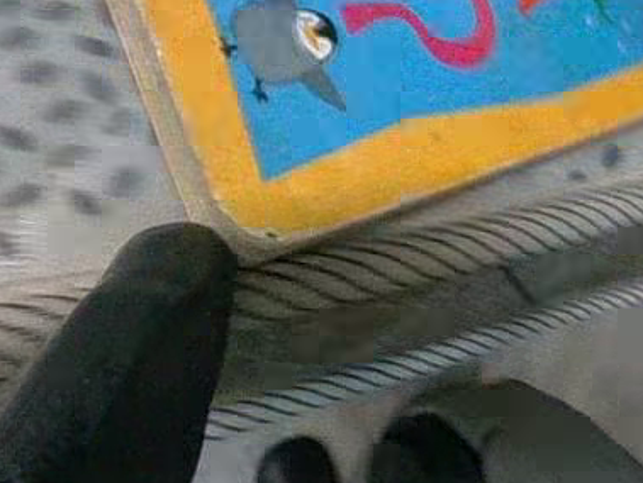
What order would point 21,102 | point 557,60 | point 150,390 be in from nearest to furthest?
point 150,390, point 21,102, point 557,60

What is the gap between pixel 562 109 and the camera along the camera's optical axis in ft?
0.430

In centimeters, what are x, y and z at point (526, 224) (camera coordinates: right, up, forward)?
(3.9, 0.3, 12.6)

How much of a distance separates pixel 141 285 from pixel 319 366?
68 millimetres

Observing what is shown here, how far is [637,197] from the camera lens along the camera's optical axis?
0.141 meters

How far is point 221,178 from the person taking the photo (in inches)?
4.02

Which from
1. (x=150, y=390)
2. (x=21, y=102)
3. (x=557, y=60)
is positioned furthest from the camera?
(x=557, y=60)

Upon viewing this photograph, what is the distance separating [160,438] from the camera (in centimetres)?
7.6

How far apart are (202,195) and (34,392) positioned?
0.044m

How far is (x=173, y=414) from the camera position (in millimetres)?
79

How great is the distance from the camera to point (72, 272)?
3.89 inches

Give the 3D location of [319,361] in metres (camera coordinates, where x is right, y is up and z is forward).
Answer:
(0.000, -0.024, 0.139)

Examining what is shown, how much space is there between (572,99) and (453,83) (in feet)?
0.102

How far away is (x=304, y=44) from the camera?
4.23 inches

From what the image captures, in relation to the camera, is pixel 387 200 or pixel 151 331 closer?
pixel 151 331

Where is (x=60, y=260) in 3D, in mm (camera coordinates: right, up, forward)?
(-35, -2, 97)

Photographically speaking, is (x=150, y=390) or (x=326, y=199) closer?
(x=150, y=390)

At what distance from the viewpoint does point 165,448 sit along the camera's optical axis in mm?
78

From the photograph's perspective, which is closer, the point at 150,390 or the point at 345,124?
the point at 150,390

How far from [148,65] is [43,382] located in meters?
0.053

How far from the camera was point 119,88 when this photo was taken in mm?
101

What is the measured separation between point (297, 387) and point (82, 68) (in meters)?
0.076
